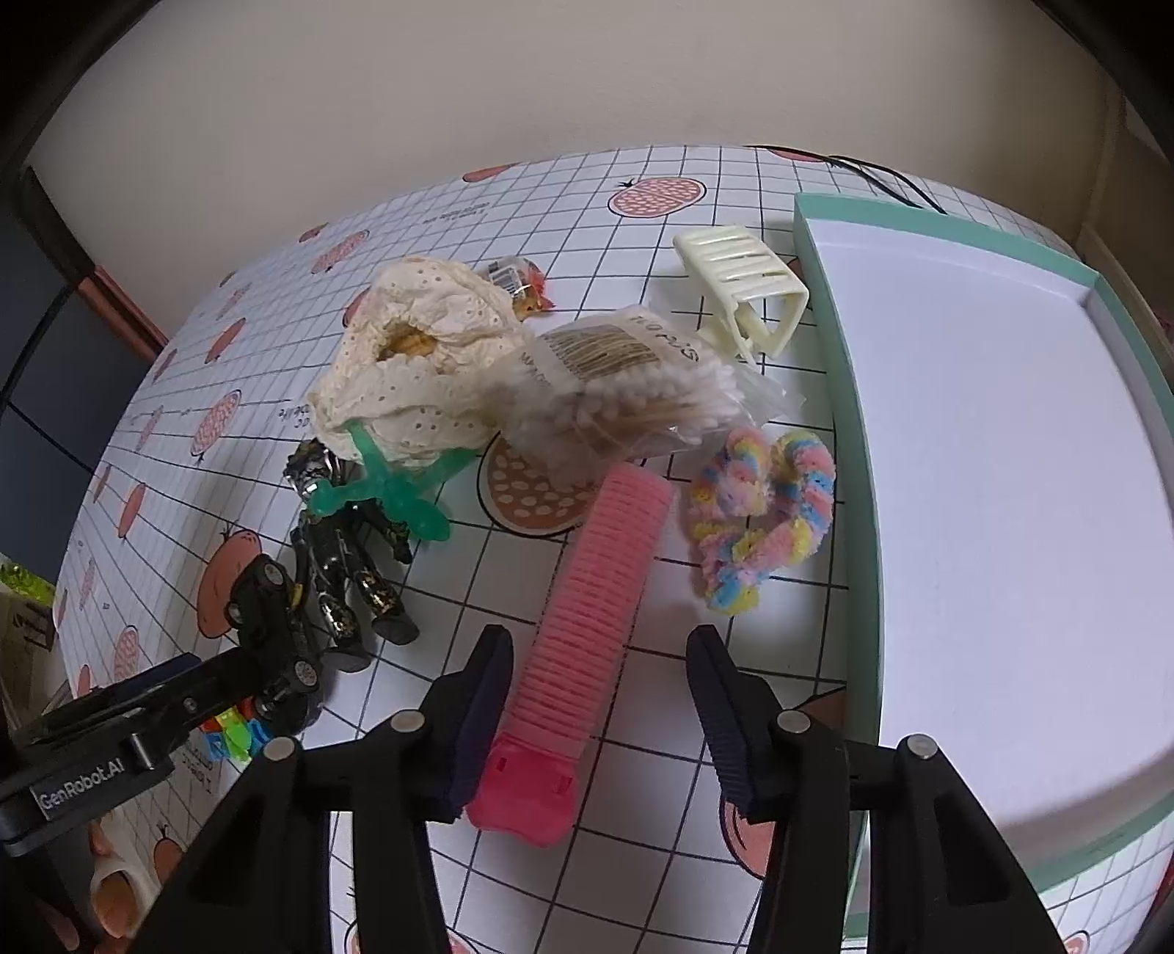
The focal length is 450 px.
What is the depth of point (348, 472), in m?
0.156
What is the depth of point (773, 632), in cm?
12.3
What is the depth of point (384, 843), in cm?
4.6
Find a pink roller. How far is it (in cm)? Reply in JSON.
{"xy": [527, 796], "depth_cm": 9.2}
